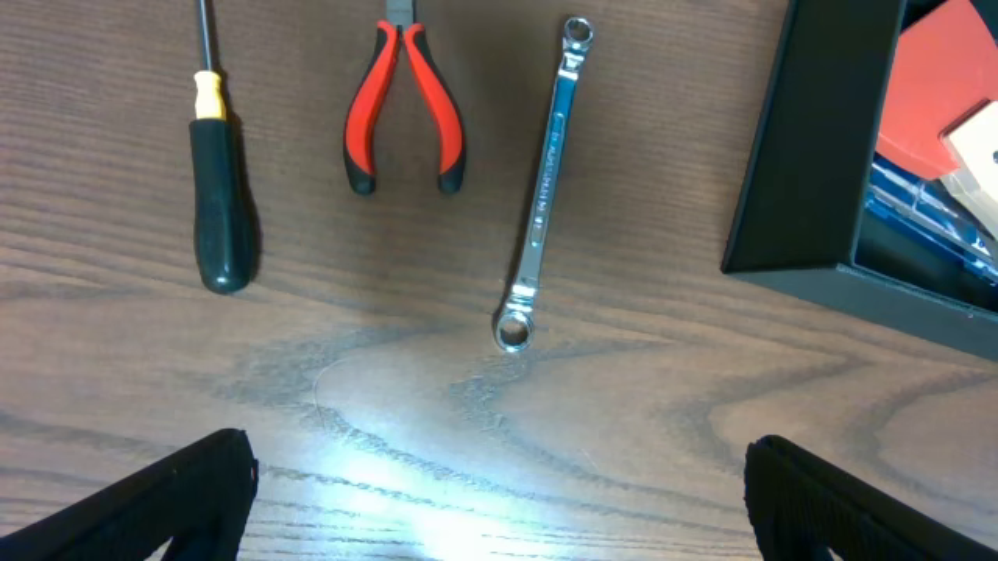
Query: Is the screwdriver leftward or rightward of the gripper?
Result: Left.
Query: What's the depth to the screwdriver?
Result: 21.4 cm.
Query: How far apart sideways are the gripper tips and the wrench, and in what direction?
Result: 0.6 cm to the right.
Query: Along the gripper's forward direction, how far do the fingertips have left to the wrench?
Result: 13.9 cm.
